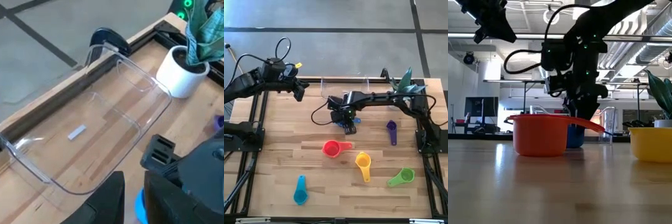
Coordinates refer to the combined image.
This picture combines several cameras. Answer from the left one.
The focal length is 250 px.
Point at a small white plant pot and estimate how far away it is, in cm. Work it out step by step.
Location: (183, 70)
Opposite edges: (163, 59), (198, 85)
Size in pixels = √((198 − 163)² + (85 − 59)²) = 44 px
Real size ≈ 9.7 cm
Distance from the camera = focal length × real size ÷ size in pixels = 250 × 9.7 ÷ 44 = 55.1 cm
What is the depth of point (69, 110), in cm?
48.1
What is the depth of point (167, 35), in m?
0.676
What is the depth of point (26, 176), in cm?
38.9
